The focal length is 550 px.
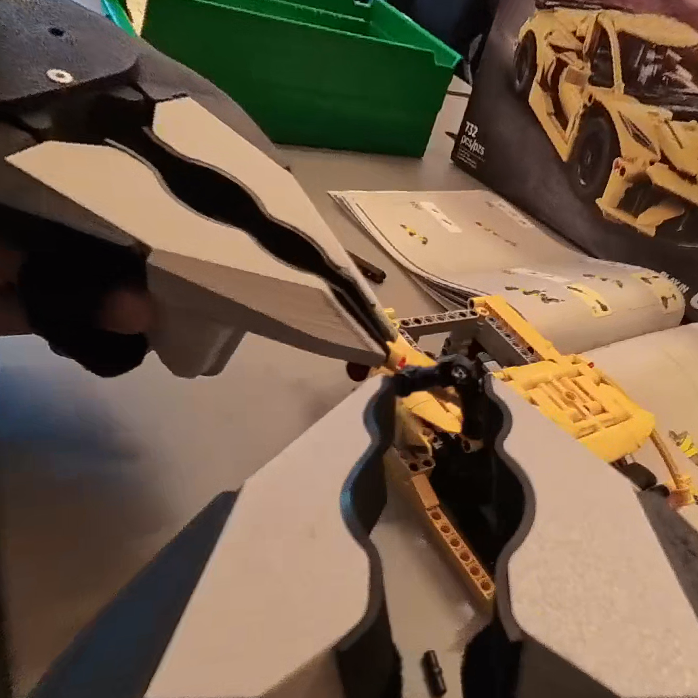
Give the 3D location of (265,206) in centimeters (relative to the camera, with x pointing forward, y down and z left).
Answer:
(17.7, -4.0, 2.2)

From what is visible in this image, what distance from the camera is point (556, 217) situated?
554 millimetres

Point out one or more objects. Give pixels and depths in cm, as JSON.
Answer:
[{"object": "booklet", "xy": [499, 247], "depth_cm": 49.8}, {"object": "green bin", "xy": [288, 57], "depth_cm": 53.5}, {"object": "black pin", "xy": [432, 673], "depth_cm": 18.5}]

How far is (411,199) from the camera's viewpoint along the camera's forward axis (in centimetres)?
54.3

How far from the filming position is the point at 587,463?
0.303ft

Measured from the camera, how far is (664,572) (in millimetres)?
67

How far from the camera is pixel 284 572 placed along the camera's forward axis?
7.7cm

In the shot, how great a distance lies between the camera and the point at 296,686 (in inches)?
2.41

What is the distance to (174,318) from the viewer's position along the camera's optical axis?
178mm

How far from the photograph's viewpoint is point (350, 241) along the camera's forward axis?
18.09 inches

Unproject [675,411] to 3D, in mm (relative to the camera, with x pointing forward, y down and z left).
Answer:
(318, 40, -211)
